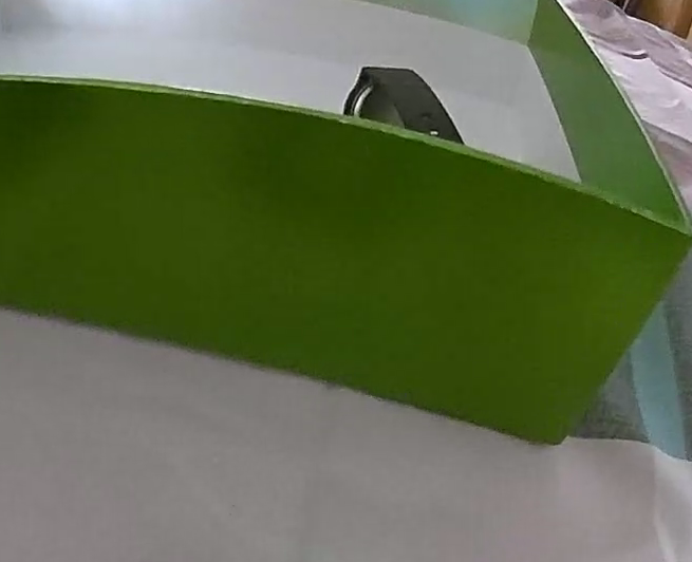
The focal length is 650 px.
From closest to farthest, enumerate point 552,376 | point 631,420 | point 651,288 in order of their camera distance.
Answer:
point 651,288, point 552,376, point 631,420

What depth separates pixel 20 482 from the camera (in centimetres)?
12.5

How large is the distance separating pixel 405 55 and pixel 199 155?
205mm

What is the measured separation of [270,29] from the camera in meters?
0.300

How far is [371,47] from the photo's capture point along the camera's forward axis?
0.985 ft

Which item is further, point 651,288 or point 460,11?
point 460,11

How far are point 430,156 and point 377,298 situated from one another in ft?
0.121

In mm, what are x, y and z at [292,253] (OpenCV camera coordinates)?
(-11, -6, 137)

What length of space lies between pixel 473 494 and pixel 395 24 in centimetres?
22.3

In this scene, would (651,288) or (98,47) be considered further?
(98,47)

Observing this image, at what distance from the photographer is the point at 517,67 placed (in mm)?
290

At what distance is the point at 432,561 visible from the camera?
0.134 meters

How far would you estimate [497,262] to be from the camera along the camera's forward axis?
0.428ft

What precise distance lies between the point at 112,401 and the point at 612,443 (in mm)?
135

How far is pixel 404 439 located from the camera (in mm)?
156

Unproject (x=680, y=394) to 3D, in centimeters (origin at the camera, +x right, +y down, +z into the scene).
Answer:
(11.1, 2.8, 19.0)

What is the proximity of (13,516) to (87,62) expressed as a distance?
0.769 ft

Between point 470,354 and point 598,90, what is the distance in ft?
0.340

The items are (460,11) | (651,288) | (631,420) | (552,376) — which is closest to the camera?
(651,288)

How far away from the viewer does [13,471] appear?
12.7cm

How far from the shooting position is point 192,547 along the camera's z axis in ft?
0.405

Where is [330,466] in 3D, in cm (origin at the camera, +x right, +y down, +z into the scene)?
(-0.3, 4.2, 14.6)

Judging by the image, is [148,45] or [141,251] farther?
[148,45]
